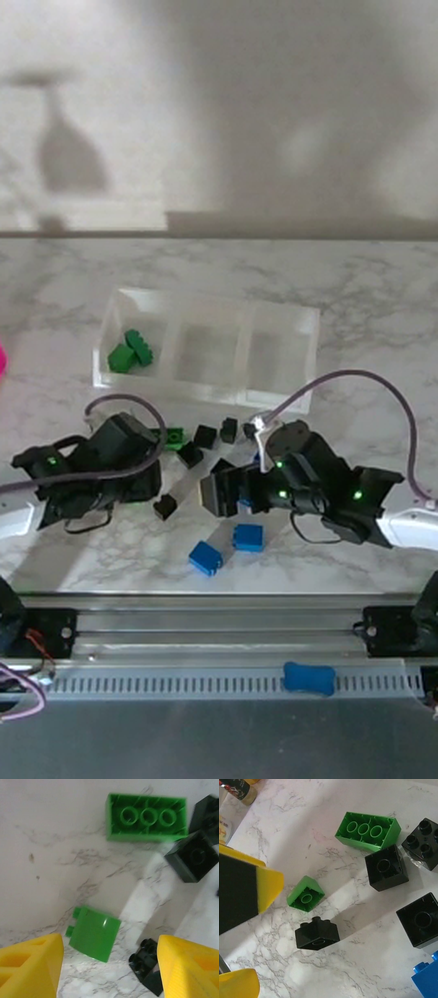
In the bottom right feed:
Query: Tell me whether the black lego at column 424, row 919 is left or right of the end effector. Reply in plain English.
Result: Looks like right.
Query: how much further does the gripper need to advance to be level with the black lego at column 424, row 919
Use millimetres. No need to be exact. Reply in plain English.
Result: Still 64 millimetres.
